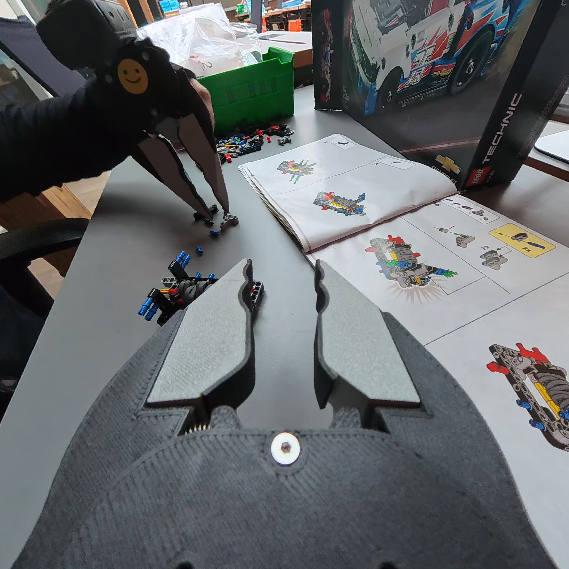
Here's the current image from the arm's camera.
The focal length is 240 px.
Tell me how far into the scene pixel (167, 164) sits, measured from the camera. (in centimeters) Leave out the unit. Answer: 25.8
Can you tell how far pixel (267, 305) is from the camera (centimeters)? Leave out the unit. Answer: 21.7
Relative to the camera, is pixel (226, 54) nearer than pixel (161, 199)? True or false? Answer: False
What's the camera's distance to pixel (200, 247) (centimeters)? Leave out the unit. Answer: 28.9
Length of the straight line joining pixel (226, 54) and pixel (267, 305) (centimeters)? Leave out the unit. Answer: 62.8
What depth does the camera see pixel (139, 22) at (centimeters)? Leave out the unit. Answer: 425.7
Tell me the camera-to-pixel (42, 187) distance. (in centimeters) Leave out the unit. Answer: 35.6
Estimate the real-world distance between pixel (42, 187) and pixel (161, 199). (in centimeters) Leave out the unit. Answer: 16.5
